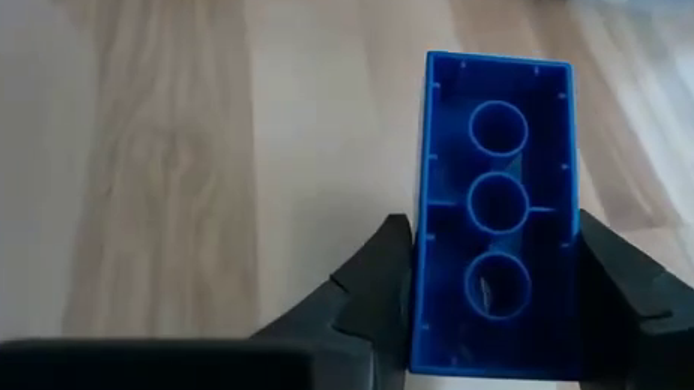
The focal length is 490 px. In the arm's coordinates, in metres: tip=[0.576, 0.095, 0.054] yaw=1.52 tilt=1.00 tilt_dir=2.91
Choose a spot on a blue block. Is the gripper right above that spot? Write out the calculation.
Blue block: pixel (495, 237)
Spot straight below the gripper: (467, 238)
Offset right in the picture ≈ -0.001 m
Offset up in the picture ≈ -0.007 m
Picture right, in the arm's axes = (cos(yaw), sin(yaw)) = (cos(1.52), sin(1.52)) = (0.051, 0.999)
Picture up, in the arm's axes = (-sin(yaw), cos(yaw)) = (-0.999, 0.051)
Move = offset right × picture right + offset up × picture up = -0.001 × (0.051, 0.999) + (-0.007) × (-0.999, 0.051) = (0.007, -0.001) m
Goal = tip + move = (0.576, 0.095) + (0.007, -0.001) = (0.583, 0.094) m
Length of the move = √(0.007² + (-0.001)²) = 0.007 m
Lined up (within 0.02 m)? 0.007 < 0.02, so yes
